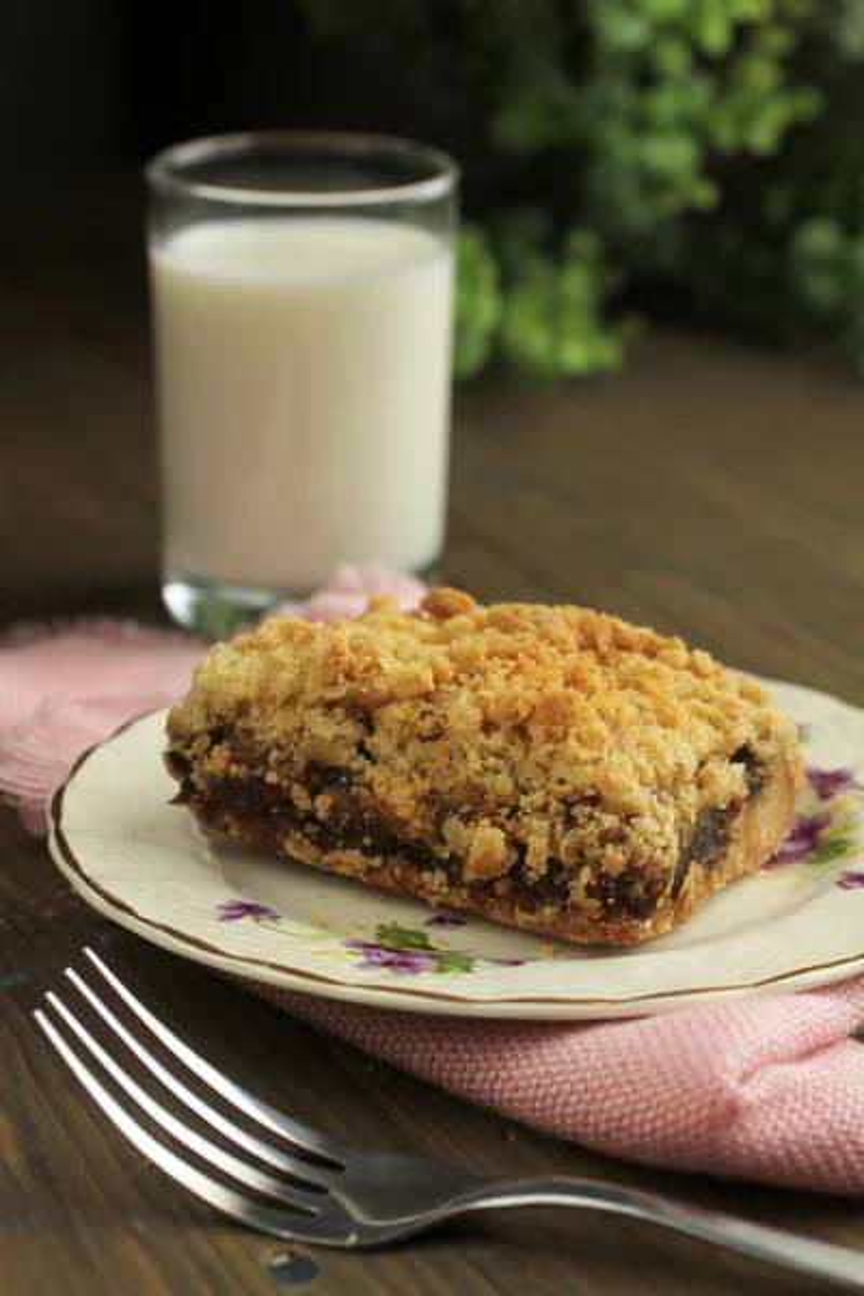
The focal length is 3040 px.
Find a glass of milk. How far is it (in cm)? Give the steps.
Pixel: (299, 361)
Edge pixels: (273, 603), (316, 137)
Size in pixels = √((316 - 273)² + (603 - 137)²) = 468 px
Real size ≈ 9.4 cm
Distance = focal length · real size / size in pixels = 3040 · 9.4 / 468 = 61.1 cm
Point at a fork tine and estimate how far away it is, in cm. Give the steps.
Pixel: (193, 1173)
Edge pixels: (33, 1014), (353, 1243)
Size in pixels = √((353 - 33)² + (1243 - 1014)²) = 393 px
Real size ≈ 5.3 cm
Distance = focal length · real size / size in pixels = 3040 · 5.3 / 393 = 41.0 cm
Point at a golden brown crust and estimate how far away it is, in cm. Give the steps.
Pixel: (493, 759)
Edge pixels: (169, 720), (791, 798)
Size in pixels = √((791 - 169)² + (798 - 720)²) = 627 px
Real size ≈ 9.7 cm
Distance = focal length · real size / size in pixels = 3040 · 9.7 / 627 = 47.0 cm
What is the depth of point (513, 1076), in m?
0.430
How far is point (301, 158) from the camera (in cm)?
64.7
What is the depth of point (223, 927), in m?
0.448
